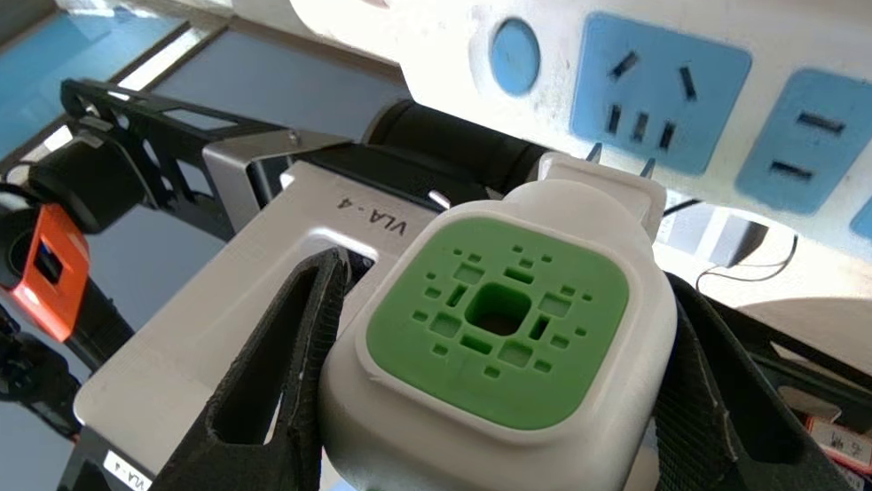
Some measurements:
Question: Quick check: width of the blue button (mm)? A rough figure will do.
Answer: 14 mm

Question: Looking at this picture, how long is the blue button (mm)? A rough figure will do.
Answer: 19 mm

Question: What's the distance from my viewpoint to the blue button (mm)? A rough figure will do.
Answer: 149 mm

